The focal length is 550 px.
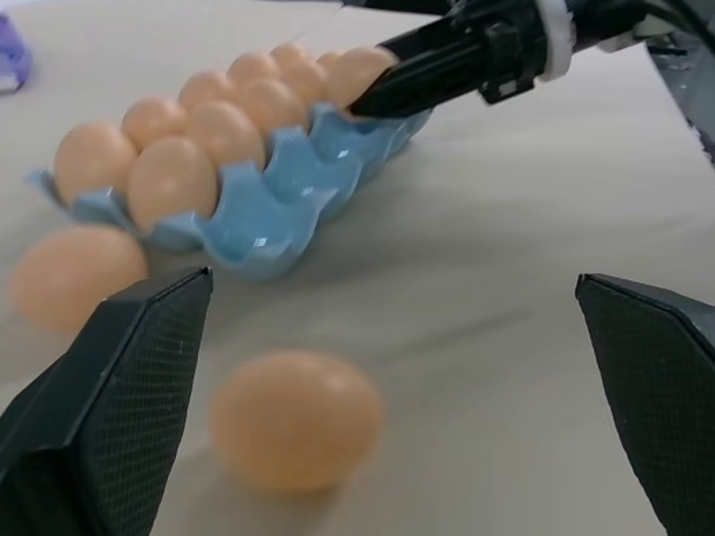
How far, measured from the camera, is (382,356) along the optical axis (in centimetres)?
21.1

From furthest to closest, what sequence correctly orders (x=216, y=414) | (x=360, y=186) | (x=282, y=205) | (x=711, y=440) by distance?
1. (x=360, y=186)
2. (x=282, y=205)
3. (x=216, y=414)
4. (x=711, y=440)

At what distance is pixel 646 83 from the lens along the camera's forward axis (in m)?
0.509

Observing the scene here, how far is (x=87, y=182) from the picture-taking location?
0.248 metres

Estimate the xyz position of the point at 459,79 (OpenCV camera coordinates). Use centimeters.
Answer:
(5.2, -9.7, 27.3)

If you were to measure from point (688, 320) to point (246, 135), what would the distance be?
0.239 meters

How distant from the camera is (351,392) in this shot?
15.6 centimetres

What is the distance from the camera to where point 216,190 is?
0.833ft

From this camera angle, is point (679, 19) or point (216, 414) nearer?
point (216, 414)

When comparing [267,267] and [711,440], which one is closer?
[711,440]

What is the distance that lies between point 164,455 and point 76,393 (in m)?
0.022

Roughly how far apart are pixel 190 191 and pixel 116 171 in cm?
4.0

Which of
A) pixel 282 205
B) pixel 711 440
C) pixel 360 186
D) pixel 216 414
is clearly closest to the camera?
pixel 711 440

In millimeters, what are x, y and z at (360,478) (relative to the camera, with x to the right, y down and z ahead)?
(1, 65, 167)

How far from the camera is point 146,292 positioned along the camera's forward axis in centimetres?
8.2

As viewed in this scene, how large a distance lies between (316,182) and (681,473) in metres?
0.229

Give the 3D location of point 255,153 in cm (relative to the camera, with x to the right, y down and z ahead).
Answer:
(-5.3, -5.9, 27.7)

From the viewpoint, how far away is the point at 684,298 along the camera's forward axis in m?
0.079

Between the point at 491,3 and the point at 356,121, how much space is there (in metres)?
0.093

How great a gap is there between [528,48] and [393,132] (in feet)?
0.283

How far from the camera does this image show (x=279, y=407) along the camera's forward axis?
15.1 cm

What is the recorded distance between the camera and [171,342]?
82 mm

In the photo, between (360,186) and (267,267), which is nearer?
(267,267)
